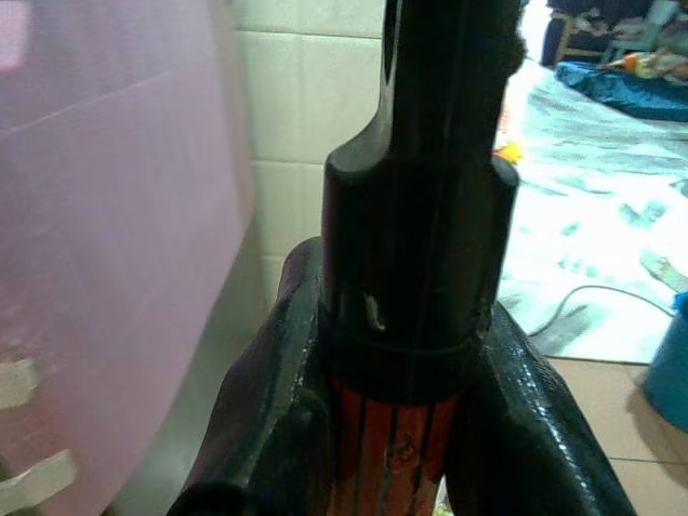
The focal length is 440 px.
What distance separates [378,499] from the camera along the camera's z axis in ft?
0.229

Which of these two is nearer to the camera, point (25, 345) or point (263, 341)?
point (263, 341)

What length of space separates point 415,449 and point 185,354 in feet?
1.560

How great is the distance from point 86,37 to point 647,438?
1.196 metres

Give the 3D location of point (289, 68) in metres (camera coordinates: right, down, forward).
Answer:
(-0.098, -0.336, 0.783)

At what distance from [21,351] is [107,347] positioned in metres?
0.083

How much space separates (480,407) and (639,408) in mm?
1213

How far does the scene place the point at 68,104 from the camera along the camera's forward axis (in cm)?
29.1

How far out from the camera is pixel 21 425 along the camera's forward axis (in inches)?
10.89

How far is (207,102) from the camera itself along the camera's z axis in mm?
530

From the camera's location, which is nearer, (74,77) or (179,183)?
(74,77)

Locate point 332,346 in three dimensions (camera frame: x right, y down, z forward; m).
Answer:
(-0.002, 0.012, 0.061)

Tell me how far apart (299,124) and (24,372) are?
665 mm

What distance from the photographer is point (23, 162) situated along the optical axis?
25.6 cm

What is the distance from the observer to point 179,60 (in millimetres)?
451

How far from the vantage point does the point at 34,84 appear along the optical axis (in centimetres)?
26.2

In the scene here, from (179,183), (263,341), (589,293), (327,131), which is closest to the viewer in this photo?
(263,341)

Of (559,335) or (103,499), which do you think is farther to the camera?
(559,335)

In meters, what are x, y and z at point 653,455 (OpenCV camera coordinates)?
(0.654, 0.418, 0.924)

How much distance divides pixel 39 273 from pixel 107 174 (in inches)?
3.82

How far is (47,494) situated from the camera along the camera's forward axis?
12.13 inches

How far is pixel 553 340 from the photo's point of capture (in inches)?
46.32

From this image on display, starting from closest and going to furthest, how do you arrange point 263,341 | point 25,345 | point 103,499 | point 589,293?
point 263,341 → point 25,345 → point 103,499 → point 589,293
